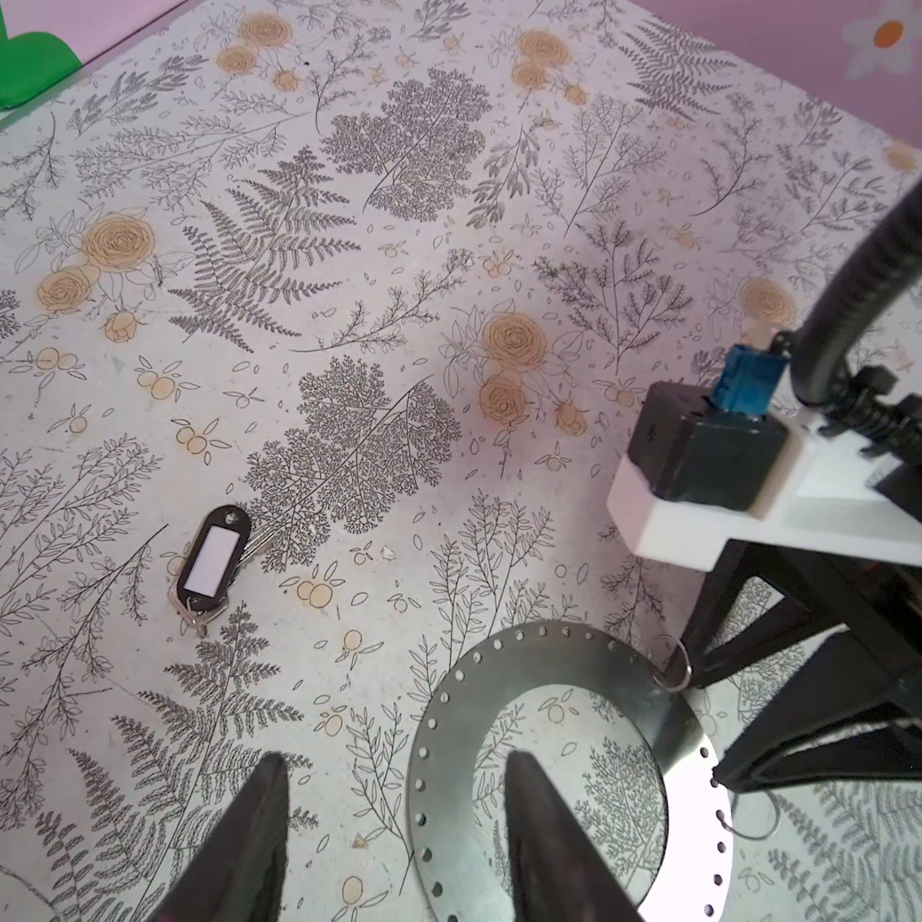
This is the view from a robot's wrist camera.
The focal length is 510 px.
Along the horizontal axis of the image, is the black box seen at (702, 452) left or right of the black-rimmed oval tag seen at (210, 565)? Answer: right
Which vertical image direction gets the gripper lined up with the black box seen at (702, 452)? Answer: up
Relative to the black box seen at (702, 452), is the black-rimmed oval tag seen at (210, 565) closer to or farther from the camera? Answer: farther
